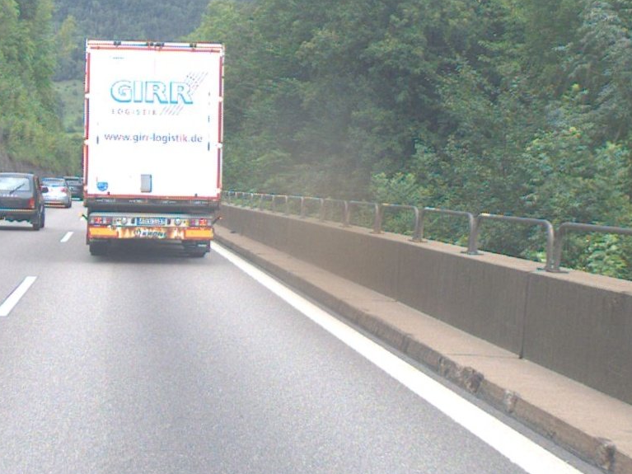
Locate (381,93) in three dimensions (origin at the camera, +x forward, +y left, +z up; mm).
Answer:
(49821, -2433, 5074)

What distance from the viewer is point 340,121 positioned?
2110 inches

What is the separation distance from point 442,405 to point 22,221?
3015 cm

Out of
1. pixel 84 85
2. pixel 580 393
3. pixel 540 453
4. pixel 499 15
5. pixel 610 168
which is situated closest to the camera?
pixel 540 453

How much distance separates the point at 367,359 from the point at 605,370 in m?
2.69

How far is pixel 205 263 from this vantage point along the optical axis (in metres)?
24.8

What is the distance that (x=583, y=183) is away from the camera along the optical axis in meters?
26.3

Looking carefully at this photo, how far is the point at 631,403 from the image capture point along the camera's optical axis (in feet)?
29.2

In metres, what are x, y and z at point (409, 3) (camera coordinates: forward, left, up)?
(47.28, -3.26, 7.84)

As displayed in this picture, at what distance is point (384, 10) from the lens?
51410 millimetres

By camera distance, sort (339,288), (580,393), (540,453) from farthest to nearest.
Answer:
1. (339,288)
2. (580,393)
3. (540,453)

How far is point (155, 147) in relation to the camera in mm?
23772

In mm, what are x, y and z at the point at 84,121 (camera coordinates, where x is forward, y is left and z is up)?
(22986, 4045, 1924)

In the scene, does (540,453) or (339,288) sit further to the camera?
(339,288)

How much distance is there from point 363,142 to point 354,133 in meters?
0.88

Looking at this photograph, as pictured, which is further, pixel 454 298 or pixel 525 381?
pixel 454 298

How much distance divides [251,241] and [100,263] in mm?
6927

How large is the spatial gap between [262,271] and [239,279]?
2.03 m

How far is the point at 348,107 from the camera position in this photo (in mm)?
52820

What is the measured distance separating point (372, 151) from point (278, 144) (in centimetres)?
3027

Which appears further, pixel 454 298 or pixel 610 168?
pixel 610 168

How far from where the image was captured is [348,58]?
53291 mm

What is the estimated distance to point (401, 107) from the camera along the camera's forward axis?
49.9 metres
